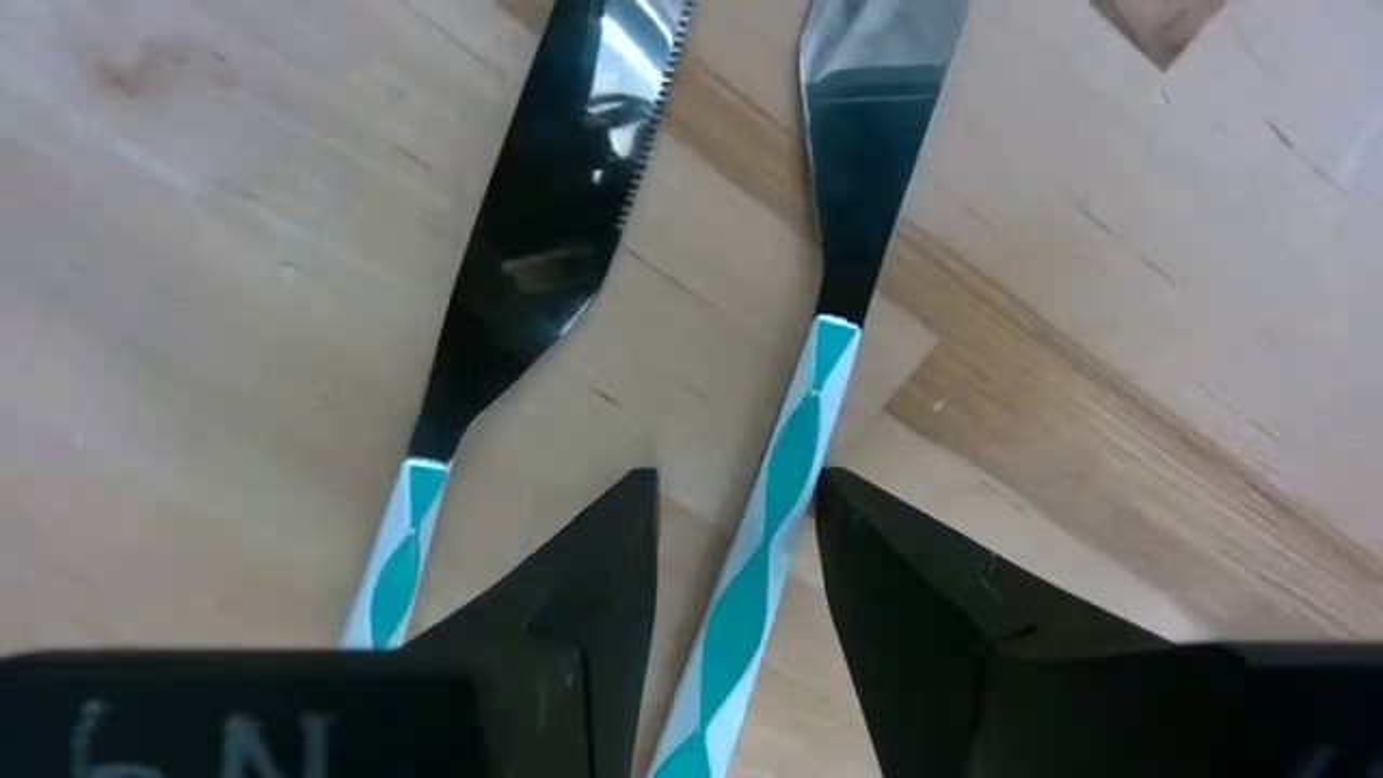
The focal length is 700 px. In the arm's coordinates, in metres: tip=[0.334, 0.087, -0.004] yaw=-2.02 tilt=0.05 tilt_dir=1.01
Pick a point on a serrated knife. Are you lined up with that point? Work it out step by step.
Serrated knife: at (530, 238)
Going straight down, the gripper lands at: (751, 503)
Gap right in the image ~ -0.032 m
Gap up in the image ~ 0.041 m
Image right, in the arm's axes = (cos(yaw), sin(yaw)) = (cos(-2.02), sin(-2.02)) = (-0.434, -0.901)
Image up, in the arm's axes = (-sin(yaw), cos(yaw)) = (0.901, -0.434)
Move = gap right * image right + gap up * image up = -0.032 * (-0.434, -0.901) + 0.041 * (0.901, -0.434) = (0.051, 0.011) m
New position = tip + move = (0.334, 0.087) + (0.051, 0.011) = (0.385, 0.098) m
Distance to move = sqrt(0.051**2 + 0.011**2) = 0.052 m
Lined up (within 0.02 m)? 0.052 >= 0.02, so no
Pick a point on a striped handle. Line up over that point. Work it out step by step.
Striped handle: at (804, 441)
Going straight down, the gripper lands at: (751, 503)
Gap right in the image ~ 0.008 m
Gap up in the image ~ 0.012 m
Image right, in the arm's axes = (cos(yaw), sin(yaw)) = (cos(-2.02), sin(-2.02)) = (-0.434, -0.901)
Image up, in the arm's axes = (-sin(yaw), cos(yaw)) = (0.901, -0.434)
Move = gap right * image right + gap up * image up = 0.008 * (-0.434, -0.901) + 0.012 * (0.901, -0.434) = (0.007, -0.012) m
New position = tip + move = (0.334, 0.087) + (0.007, -0.012) = (0.341, 0.075) m
Distance to move = sqrt(0.007**2 + (-0.012)**2) = 0.014 m
Already lined up (within 0.02 m)? 0.014 < 0.02, so yes
